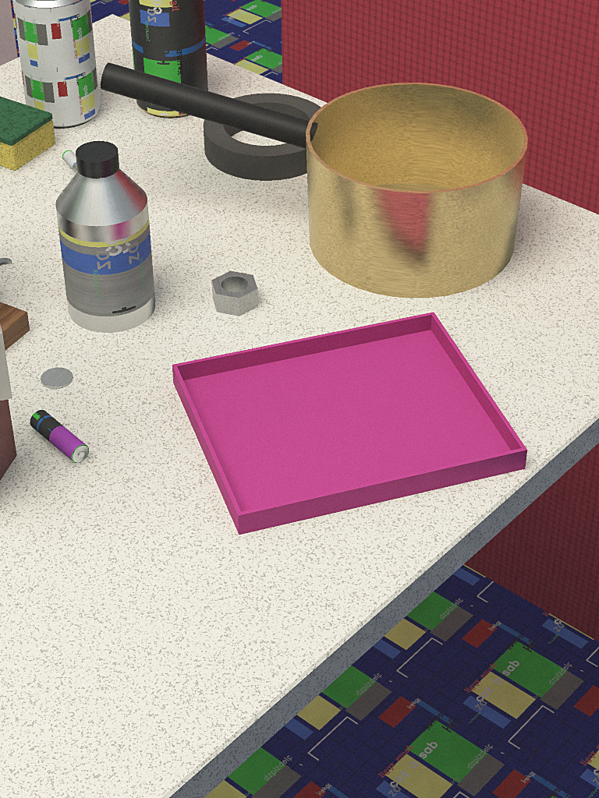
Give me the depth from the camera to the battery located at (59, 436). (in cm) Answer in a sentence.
The battery located at (59, 436) has a depth from the camera of 106.3 cm.

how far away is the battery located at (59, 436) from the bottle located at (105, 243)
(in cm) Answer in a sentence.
Taking depth into account, the bottle located at (105, 243) and the battery located at (59, 436) are 15.2 cm apart.

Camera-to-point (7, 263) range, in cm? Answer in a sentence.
The picture puts point (7, 263) at a depth of 124.6 cm.

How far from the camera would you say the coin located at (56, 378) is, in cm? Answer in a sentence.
Judging by eye, the coin located at (56, 378) is 113.1 cm from the camera.

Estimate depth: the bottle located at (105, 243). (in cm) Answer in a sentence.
From the lens, the bottle located at (105, 243) is about 112.7 cm away.

